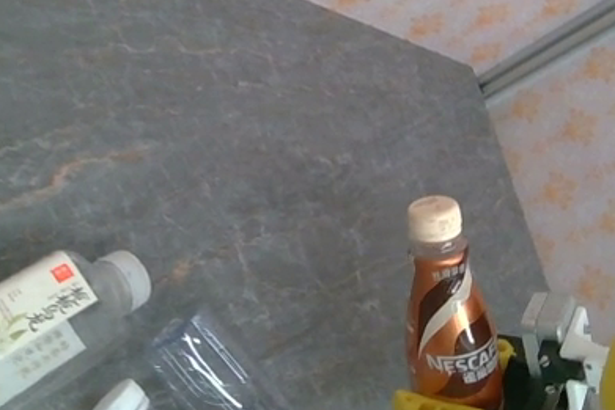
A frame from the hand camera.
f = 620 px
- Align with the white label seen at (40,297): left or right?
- left
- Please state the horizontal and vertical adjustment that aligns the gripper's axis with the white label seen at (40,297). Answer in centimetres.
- 14.4 centimeters left and 16.5 centimeters down
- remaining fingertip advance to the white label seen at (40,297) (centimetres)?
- 20.1 centimeters
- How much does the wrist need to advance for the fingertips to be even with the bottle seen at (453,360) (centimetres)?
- 21.3 centimeters
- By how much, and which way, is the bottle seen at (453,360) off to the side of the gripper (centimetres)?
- 9.9 centimeters right
